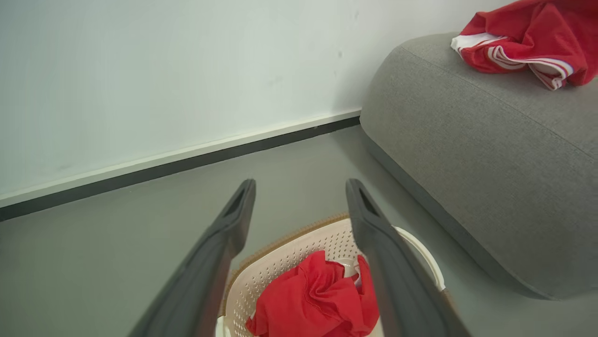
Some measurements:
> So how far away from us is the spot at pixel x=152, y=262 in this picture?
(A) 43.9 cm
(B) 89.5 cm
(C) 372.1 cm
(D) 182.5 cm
A
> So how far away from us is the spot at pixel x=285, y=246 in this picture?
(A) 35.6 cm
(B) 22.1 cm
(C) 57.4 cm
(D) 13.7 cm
A
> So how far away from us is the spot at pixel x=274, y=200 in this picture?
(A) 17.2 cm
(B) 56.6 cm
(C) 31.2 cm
B
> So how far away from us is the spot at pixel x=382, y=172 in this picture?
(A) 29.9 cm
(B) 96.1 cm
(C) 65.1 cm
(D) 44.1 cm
C
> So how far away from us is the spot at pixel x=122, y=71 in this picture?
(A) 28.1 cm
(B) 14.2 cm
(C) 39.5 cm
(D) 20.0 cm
C
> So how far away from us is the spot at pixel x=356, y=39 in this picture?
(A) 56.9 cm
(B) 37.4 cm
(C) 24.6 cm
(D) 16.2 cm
A
